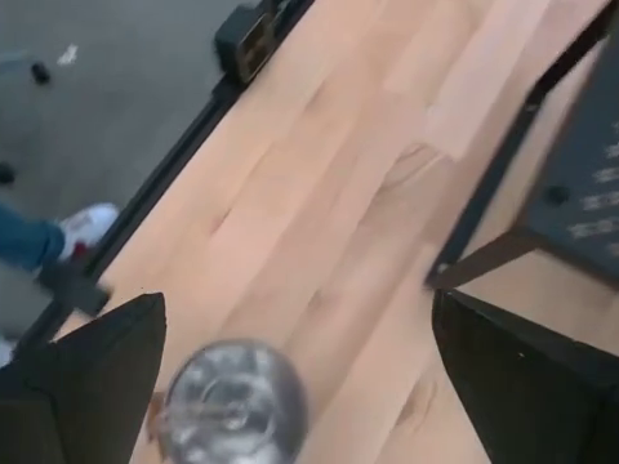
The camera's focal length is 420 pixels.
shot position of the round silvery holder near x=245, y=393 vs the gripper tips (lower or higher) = lower
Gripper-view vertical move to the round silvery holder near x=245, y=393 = down
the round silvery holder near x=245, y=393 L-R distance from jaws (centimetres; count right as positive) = -2
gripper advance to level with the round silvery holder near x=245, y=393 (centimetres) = 6
